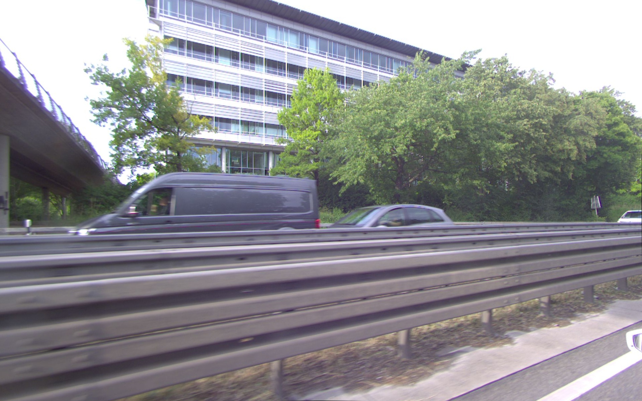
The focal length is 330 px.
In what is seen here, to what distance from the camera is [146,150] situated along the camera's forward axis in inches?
788

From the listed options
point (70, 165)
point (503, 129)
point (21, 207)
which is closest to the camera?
point (21, 207)

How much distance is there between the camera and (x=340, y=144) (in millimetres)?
20298

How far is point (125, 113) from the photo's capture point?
18650mm

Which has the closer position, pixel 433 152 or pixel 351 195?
pixel 433 152

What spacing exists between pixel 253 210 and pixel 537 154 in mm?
27111

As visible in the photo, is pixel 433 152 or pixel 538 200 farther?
pixel 538 200

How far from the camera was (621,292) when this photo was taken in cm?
584

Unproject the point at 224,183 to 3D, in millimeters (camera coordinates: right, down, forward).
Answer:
(-2793, -509, 9250)

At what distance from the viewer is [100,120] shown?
20263 mm

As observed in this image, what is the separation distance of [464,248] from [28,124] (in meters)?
18.0

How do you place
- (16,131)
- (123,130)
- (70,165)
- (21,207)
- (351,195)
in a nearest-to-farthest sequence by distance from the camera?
(16,131) → (21,207) → (123,130) → (70,165) → (351,195)

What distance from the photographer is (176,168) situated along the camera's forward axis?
23083mm

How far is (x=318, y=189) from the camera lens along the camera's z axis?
10734 mm

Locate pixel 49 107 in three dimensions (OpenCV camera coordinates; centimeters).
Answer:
(-1204, -404, 1449)

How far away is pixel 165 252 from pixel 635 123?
45.7 metres

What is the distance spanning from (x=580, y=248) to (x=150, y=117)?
25.9 m

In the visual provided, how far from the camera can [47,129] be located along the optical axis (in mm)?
15285

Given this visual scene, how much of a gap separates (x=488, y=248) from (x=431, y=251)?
2.84 feet

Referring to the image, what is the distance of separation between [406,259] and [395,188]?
769 inches

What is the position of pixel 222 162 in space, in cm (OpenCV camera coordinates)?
(-1057, -405, 3462)

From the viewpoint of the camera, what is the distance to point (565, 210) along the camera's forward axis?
108ft

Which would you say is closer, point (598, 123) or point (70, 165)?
point (70, 165)
